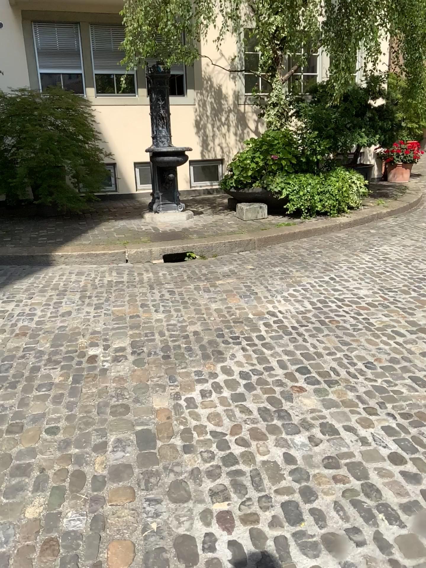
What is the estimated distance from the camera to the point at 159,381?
8.62 feet

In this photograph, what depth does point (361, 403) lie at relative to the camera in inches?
93.1

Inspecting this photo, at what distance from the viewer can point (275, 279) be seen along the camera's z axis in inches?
179

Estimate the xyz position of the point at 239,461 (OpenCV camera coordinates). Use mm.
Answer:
(107, 748, 1970)

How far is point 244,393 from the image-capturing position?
2496 millimetres

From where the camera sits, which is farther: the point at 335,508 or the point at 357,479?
the point at 357,479

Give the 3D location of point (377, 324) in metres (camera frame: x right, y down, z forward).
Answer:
(1.16, 0.30, 3.35)

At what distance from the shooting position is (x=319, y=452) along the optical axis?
202 cm

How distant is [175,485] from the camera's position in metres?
1.84

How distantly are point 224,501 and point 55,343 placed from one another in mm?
1802

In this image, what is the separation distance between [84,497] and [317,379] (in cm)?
137

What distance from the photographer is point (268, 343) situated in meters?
3.07

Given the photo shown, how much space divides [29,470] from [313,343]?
1819mm

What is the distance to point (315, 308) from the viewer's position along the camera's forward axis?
12.1ft

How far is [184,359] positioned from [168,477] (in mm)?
1047

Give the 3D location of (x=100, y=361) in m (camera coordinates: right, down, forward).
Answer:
(-0.69, 0.48, 2.86)

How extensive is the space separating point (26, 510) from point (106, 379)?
0.97m

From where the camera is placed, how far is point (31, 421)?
227cm

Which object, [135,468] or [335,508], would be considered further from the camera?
[135,468]

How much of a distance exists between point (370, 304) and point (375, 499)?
7.22 ft
